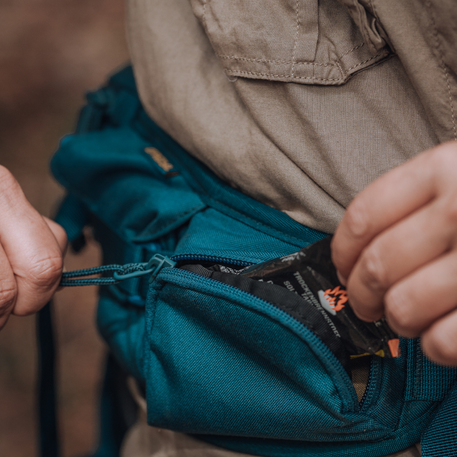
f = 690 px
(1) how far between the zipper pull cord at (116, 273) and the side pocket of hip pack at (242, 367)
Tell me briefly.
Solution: That's roughly 10.0 cm.
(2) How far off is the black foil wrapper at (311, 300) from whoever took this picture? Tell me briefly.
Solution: Estimated at 37.1 cm.
